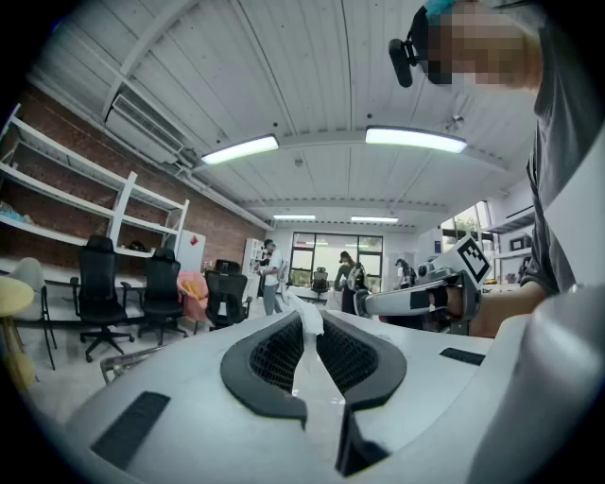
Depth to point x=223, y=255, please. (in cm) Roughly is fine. Roughly 359 cm from the viewpoint.
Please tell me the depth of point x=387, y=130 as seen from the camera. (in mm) 1087 mm from the camera.
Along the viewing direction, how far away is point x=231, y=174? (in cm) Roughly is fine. It's about 265 cm away.
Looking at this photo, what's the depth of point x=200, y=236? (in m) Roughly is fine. About 2.31 m from the camera.
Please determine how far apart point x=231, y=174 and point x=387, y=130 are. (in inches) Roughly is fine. Around 113 in.
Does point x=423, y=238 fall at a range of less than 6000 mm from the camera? Yes
